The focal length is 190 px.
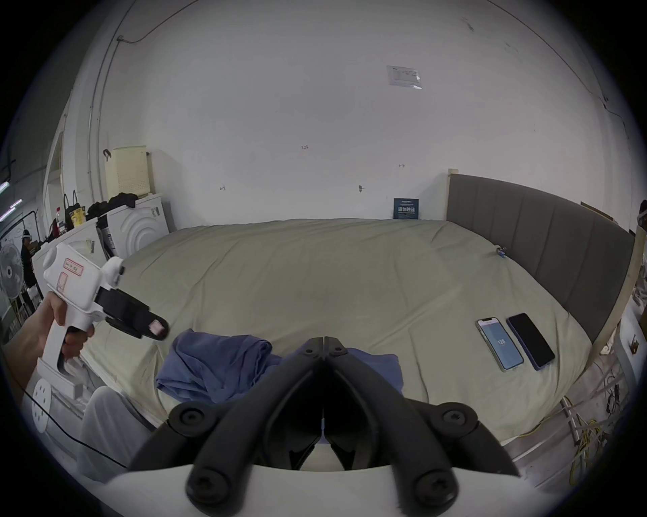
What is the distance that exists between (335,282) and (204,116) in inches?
60.07

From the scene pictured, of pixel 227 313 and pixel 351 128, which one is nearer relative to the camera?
pixel 227 313

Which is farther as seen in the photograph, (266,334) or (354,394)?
(266,334)

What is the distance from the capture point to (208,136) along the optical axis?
105.5 cm

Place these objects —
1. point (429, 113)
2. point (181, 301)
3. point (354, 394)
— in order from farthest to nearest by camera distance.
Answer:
point (429, 113) > point (181, 301) > point (354, 394)

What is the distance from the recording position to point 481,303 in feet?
1.23

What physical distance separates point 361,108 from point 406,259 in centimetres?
98.2

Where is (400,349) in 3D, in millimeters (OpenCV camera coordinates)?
(142, 169, 312)

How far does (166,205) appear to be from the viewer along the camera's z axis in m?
1.32

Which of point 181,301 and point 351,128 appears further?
point 351,128

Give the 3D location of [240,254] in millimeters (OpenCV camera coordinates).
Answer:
(-337, -18, 725)

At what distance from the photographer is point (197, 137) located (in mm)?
1054

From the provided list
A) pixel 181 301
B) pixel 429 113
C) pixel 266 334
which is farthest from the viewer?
pixel 429 113

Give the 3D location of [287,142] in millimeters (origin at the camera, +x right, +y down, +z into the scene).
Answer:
(-231, -744, 1066)

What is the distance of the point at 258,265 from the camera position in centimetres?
63.1

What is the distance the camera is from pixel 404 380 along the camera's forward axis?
0.25 meters

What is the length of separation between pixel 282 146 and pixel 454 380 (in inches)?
53.20

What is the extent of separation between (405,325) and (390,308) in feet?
0.20

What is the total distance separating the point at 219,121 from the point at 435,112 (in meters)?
1.48

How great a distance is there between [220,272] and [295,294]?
311mm

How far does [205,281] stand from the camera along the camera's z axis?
54.6 cm

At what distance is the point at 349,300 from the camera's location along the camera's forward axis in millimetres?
452

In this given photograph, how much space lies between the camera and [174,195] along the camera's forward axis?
1.27 metres
